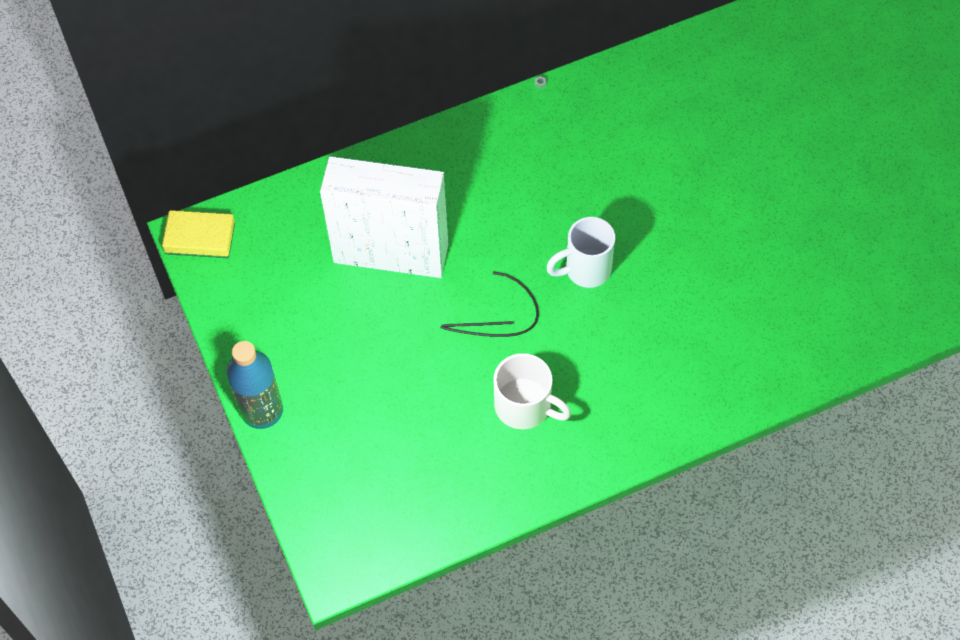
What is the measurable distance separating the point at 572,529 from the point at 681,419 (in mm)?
838

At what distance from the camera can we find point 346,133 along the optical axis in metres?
3.16

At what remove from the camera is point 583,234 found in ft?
7.98

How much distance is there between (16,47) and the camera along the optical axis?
3689 mm

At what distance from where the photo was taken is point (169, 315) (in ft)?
11.03

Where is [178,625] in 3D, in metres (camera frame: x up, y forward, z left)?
(-0.566, 3.056, 0.558)

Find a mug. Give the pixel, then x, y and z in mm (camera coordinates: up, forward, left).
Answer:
(587, 253), at (99, 2467, -161)

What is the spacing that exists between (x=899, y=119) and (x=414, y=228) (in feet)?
2.64

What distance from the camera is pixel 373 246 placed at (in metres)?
2.41

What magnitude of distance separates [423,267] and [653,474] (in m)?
0.46

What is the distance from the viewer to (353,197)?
2295mm

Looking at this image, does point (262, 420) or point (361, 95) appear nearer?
point (262, 420)

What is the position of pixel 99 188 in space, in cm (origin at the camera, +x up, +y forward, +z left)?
(28.0, 351.0, 80.9)

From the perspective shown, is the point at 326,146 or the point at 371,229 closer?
the point at 371,229

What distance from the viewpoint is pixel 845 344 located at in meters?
2.39

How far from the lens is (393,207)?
90.55 inches

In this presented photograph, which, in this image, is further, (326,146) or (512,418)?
(326,146)

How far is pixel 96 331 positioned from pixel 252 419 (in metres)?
1.13
